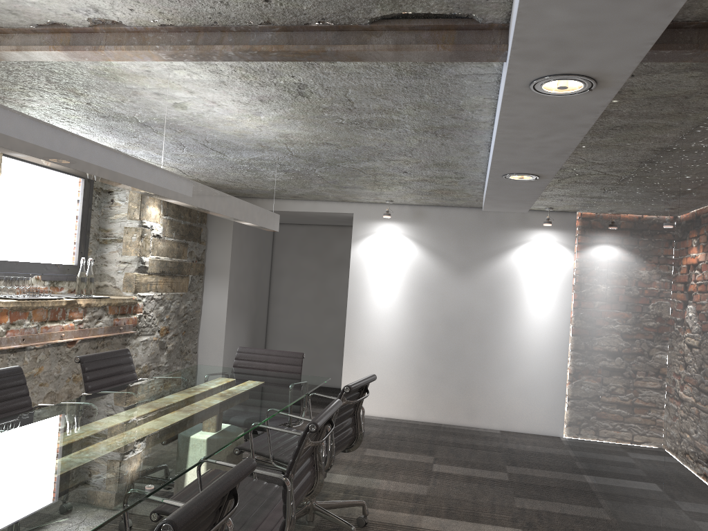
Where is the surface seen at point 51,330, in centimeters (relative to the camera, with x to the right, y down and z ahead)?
(-206, 44, 417)

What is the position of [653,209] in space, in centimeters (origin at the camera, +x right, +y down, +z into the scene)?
(165, -31, 339)

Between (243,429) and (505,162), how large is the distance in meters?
1.87

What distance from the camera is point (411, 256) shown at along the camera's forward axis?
6.15 m

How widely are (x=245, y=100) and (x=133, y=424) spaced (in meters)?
1.52

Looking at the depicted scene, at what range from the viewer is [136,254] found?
5245 millimetres

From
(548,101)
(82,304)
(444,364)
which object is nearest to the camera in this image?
(548,101)

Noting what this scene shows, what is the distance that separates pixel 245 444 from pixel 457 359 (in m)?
3.31

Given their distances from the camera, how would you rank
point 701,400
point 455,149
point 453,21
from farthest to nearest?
point 455,149, point 701,400, point 453,21

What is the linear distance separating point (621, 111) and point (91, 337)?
3.82 metres

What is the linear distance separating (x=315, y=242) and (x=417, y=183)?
3.06 m

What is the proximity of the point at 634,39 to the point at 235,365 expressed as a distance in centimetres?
323

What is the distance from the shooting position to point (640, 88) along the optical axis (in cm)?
236

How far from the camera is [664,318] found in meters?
3.06

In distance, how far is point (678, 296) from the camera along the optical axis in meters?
2.88

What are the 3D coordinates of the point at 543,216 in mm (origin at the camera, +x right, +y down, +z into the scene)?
(1837, -478, 5934)

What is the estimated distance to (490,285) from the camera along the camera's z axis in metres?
6.00

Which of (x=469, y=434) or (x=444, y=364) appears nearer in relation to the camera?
(x=469, y=434)

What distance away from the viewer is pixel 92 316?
15.2 ft

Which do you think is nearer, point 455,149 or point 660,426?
point 660,426

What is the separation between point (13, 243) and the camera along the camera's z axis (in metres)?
4.33

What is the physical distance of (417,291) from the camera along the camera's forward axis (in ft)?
20.1

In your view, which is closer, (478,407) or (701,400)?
(701,400)
